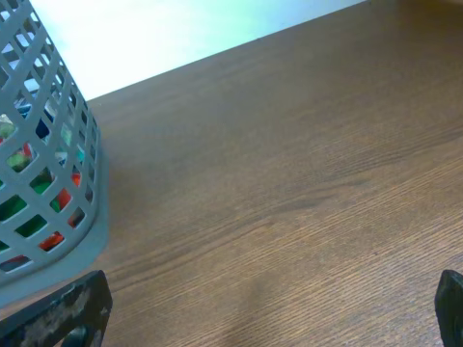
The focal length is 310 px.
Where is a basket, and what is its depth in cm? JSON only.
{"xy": [38, 165], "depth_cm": 22.3}
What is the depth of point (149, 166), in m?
0.38
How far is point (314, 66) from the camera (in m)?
0.48
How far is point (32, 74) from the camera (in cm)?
25.0
